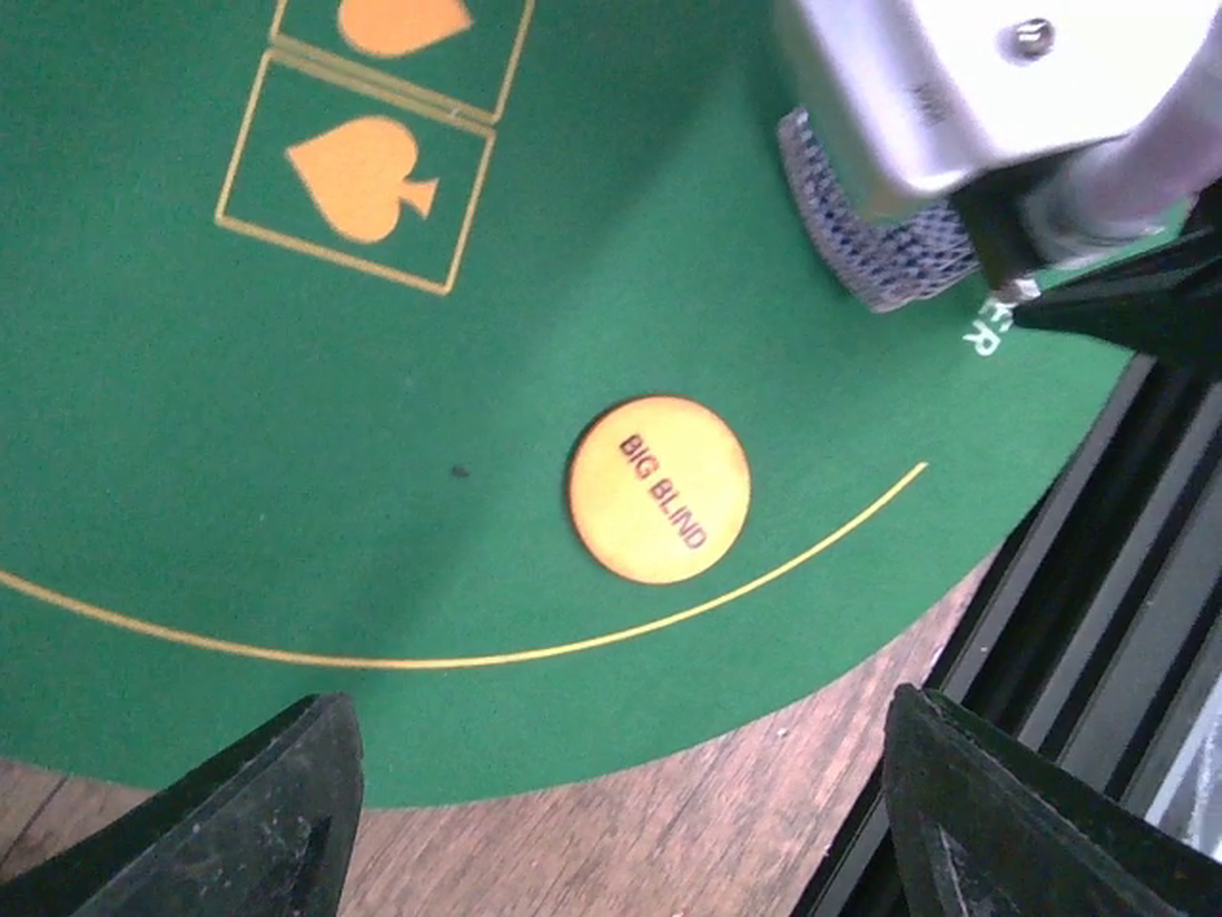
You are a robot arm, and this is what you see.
Operator: Give me the width of the printed spade box located at (358, 176), please. In cm, please.
Robot: 5.6 centimeters.
